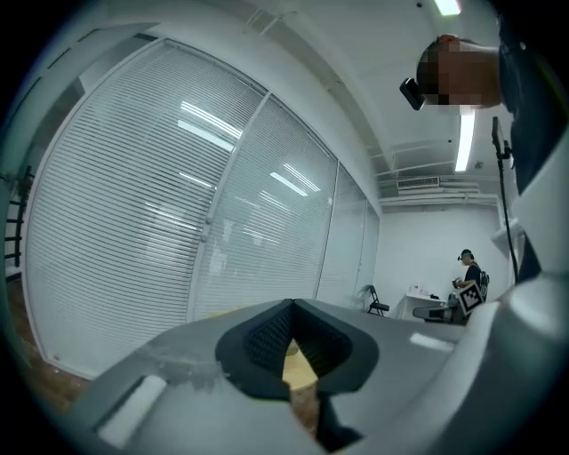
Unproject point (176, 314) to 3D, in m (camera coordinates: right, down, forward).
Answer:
(-0.618, 0.464, 0.538)

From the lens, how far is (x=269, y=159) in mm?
938

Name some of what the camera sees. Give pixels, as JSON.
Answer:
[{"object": "desk", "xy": [411, 304]}, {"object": "table", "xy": [298, 365]}]

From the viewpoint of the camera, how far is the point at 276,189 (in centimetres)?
98.1

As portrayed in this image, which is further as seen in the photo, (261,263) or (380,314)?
(380,314)

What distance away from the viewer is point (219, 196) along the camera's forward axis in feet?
2.336

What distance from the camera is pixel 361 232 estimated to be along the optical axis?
2.070 m

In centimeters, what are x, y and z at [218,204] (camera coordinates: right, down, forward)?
(-40.7, -14.8, 71.8)

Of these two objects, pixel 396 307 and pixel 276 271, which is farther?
pixel 396 307

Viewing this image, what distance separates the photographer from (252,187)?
858 mm

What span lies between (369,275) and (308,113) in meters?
2.963

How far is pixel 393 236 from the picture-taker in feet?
8.897

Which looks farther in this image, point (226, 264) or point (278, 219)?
point (278, 219)

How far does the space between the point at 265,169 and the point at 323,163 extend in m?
0.780

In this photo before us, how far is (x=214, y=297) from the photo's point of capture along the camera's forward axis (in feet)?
2.278

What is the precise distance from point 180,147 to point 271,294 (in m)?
1.135

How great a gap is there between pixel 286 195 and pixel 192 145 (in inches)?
28.77

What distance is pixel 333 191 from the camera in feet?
4.912
